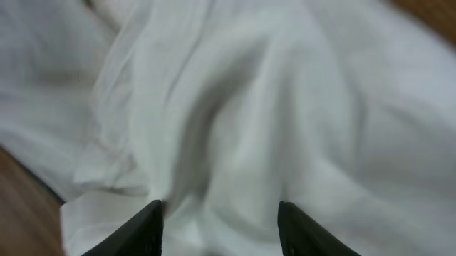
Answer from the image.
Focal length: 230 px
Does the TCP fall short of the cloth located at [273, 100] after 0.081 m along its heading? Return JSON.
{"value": false}
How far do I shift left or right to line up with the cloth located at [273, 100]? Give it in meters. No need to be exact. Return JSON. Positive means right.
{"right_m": 0.02}
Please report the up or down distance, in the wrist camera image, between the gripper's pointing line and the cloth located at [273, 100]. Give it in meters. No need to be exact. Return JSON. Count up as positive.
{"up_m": 0.04}
